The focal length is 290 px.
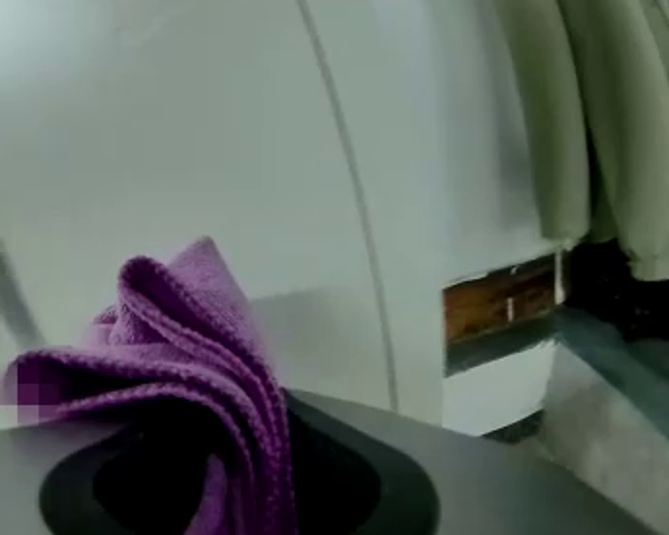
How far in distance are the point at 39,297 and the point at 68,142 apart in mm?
97

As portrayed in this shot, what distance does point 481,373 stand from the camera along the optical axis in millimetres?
617

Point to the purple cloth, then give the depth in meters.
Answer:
[254, 425], 0.078 meters

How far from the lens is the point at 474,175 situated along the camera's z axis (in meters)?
0.590

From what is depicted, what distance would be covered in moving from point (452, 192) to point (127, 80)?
60.3 cm

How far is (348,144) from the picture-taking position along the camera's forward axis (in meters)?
0.124

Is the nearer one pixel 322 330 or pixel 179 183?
pixel 179 183

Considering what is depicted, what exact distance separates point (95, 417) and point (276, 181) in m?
0.112

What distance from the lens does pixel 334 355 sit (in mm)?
159

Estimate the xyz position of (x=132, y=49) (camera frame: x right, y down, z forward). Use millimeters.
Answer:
(-85, -100, 90)

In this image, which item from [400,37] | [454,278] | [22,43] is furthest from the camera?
[454,278]

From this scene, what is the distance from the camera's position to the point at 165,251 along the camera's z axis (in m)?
0.124

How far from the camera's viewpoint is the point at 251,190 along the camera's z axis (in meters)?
0.123

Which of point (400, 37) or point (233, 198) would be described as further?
point (400, 37)

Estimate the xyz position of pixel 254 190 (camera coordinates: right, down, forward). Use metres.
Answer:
(-0.034, -0.034, 0.123)

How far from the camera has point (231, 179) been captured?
0.393 feet

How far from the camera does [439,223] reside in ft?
1.991

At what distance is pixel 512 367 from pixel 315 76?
28.21 inches
